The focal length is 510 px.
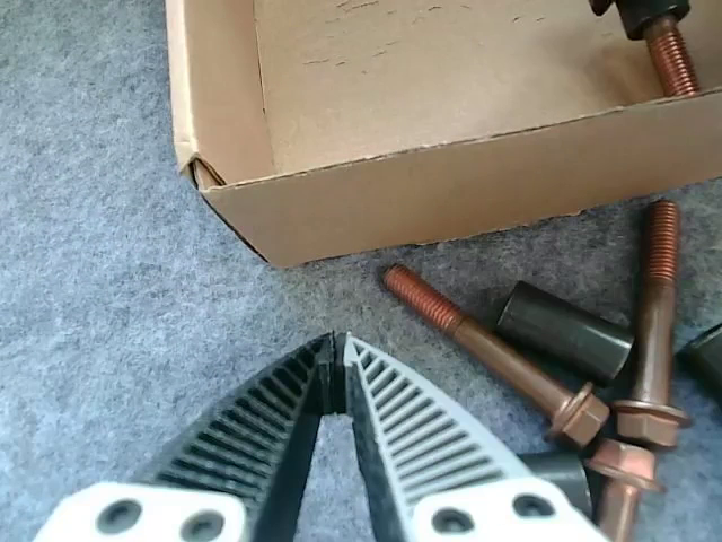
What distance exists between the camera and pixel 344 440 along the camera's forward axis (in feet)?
0.483

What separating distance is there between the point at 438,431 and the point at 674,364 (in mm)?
90

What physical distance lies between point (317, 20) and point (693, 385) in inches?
6.73

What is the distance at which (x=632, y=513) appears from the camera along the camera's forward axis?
118 millimetres

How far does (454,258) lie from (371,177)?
0.059 metres

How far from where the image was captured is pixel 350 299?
0.160 m

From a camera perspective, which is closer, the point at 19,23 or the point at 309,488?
the point at 309,488

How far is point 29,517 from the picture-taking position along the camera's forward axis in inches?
5.89

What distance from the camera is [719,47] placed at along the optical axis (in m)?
0.160

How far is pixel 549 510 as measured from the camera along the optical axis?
72 millimetres

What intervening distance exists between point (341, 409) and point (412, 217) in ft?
0.171

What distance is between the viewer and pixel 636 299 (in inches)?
5.77

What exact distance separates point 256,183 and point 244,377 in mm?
74

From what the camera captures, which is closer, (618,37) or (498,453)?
(498,453)

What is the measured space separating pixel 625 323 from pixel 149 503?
0.424 ft

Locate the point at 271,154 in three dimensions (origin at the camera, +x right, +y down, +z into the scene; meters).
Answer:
(-0.027, -0.037, 0.170)

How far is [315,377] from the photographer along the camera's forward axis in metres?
0.109

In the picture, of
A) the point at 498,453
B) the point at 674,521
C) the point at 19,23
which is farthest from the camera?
the point at 19,23

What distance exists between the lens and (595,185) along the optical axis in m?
0.138

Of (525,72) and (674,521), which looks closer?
(674,521)

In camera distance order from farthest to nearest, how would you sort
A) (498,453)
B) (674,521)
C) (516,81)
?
(516,81) → (674,521) → (498,453)

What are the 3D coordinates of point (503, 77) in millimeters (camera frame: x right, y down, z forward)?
(51, -63, 172)

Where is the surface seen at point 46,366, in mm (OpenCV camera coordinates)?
(-98, 33, 165)
